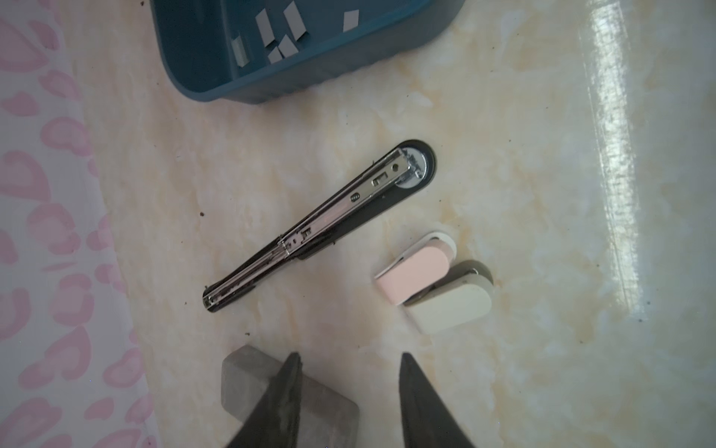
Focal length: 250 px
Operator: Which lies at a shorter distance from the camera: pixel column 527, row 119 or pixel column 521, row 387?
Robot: pixel column 527, row 119
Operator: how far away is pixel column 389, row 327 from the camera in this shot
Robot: 8.9 inches
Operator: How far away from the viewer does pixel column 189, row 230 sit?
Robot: 12.8 inches
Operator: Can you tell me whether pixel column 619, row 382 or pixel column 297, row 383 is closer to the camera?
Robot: pixel column 297, row 383
